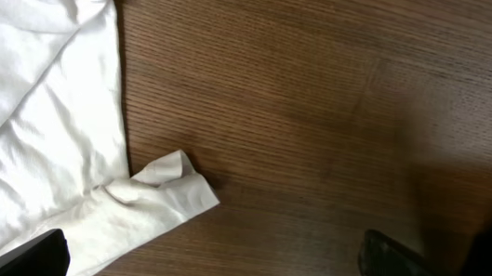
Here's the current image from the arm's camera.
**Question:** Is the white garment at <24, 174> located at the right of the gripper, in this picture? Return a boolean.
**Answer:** False

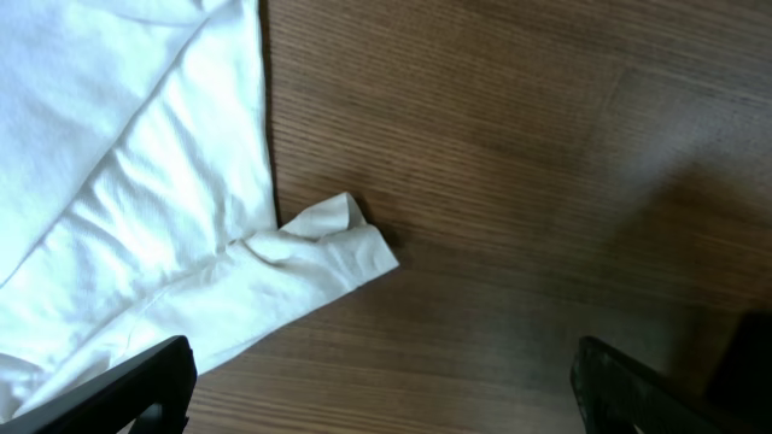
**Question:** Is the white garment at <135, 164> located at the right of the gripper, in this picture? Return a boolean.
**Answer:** False

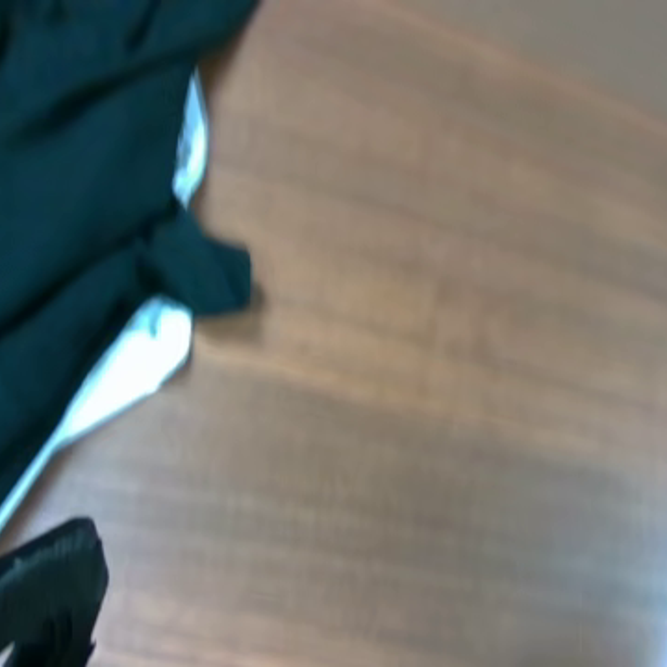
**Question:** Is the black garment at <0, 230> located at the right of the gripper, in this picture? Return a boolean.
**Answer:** False

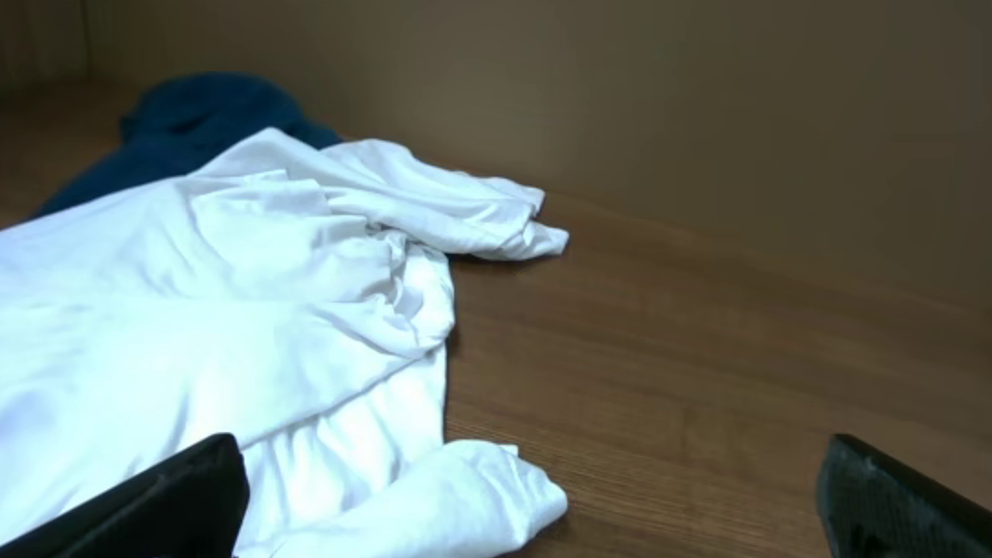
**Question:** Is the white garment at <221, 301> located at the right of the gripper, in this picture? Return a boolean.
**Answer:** False

